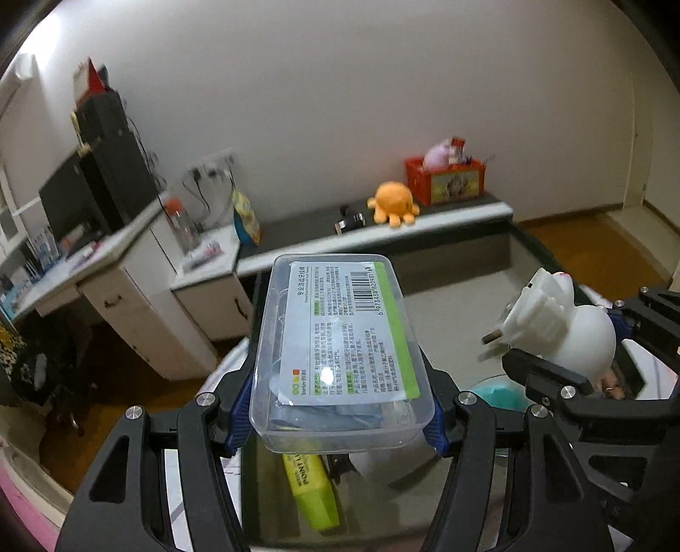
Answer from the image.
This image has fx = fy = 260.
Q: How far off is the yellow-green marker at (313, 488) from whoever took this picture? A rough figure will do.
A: roughly 12 cm
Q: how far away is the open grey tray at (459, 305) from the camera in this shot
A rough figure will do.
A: roughly 24 cm
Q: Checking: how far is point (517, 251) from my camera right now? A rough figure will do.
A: roughly 23 cm
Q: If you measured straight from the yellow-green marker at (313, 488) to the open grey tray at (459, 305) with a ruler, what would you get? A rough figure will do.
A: roughly 21 cm
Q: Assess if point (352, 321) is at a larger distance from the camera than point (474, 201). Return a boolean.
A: false
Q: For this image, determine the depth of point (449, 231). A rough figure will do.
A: roughly 24 cm
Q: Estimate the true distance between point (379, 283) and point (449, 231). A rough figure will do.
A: roughly 17 cm
